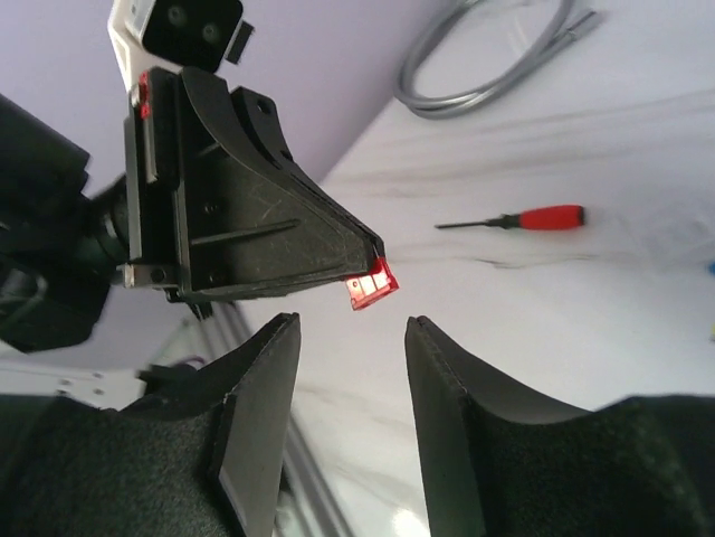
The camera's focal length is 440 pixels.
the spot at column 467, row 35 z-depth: 0.689 m
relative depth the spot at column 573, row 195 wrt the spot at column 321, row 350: -0.113 m
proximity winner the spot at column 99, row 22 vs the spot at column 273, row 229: the spot at column 273, row 229
